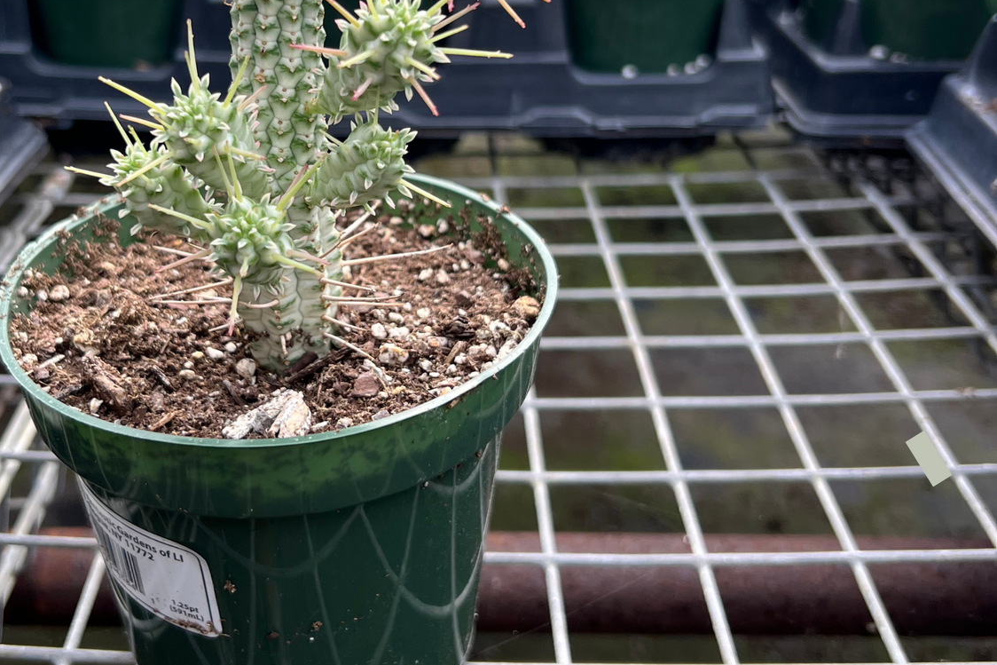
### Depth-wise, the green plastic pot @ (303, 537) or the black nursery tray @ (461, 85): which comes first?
The green plastic pot

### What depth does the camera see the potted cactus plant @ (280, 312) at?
About 42.5 cm

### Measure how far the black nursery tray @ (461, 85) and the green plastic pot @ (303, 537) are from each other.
About 38.0 cm

